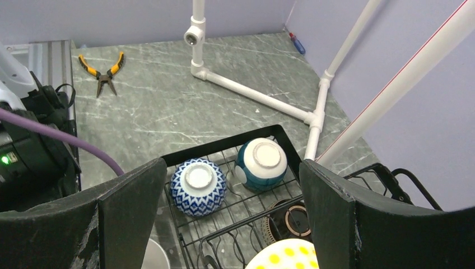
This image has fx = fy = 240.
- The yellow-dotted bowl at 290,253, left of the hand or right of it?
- right
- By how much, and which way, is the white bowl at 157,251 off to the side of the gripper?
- 5.4 inches left
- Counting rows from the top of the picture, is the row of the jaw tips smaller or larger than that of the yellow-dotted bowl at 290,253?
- smaller
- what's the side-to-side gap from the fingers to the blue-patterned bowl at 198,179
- 2.9 inches left
